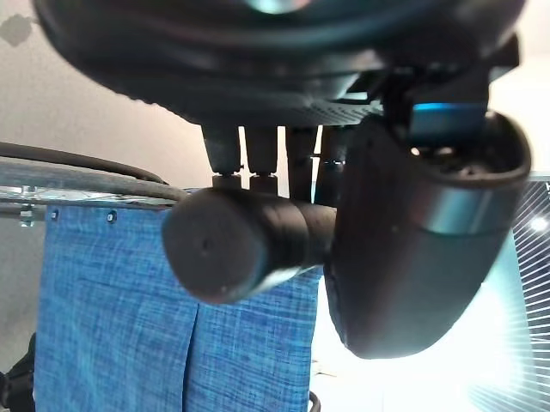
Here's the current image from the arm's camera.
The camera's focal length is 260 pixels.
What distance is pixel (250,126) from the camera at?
around 0.085 m

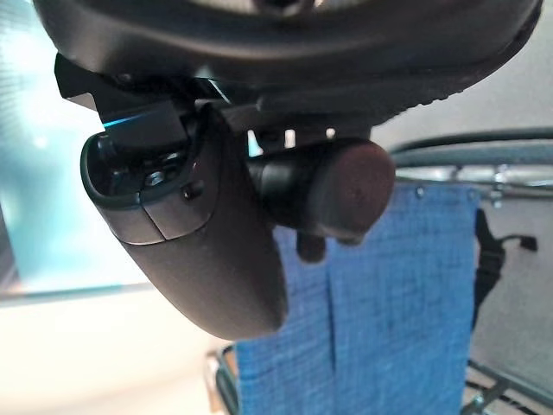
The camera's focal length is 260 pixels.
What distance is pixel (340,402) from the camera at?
around 0.272 m

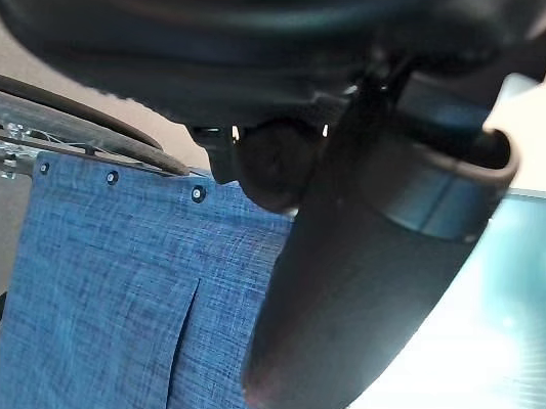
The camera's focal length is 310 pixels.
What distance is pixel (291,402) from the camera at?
around 0.071 m

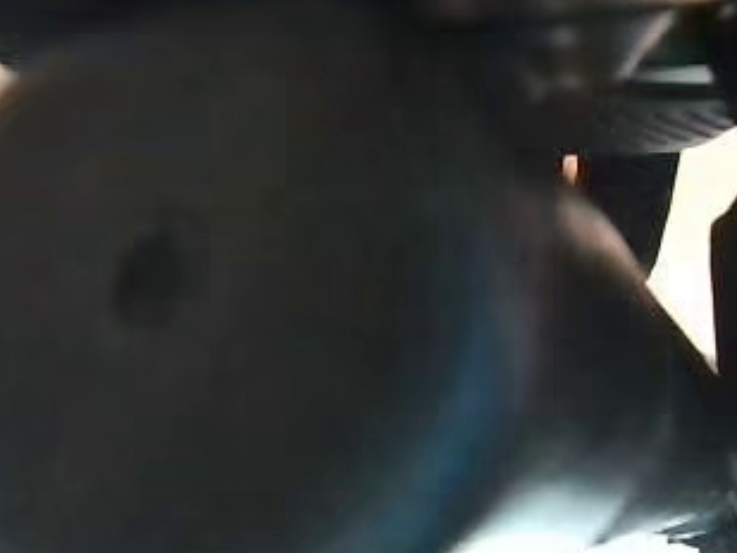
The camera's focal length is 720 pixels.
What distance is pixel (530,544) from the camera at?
around 0.053 m

